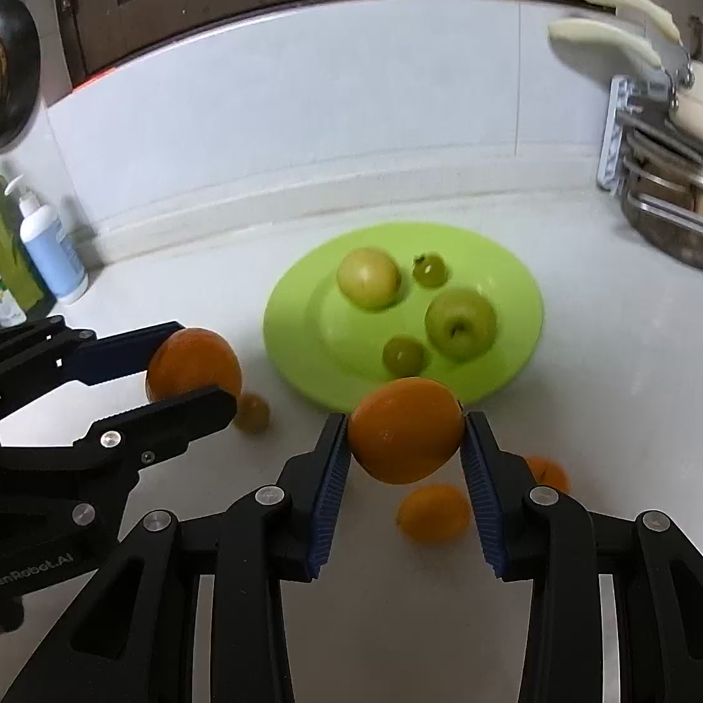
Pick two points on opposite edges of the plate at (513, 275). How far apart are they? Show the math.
Physical span: about 22.4 cm
Edges: (262, 323), (544, 307)
Span in the image = sqrt((544 - 262)^2 + (323 - 307)^2) = 282 px
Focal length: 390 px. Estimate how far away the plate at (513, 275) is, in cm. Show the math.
Depth = focal length * physical span / span in the image = 390 * 22.4 / 282 = 31.0 cm
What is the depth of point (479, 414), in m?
0.12
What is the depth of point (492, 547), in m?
0.07
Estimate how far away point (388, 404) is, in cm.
10.7
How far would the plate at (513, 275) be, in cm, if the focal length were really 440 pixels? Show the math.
Depth = focal length * physical span / span in the image = 440 * 22.4 / 282 = 35.0 cm
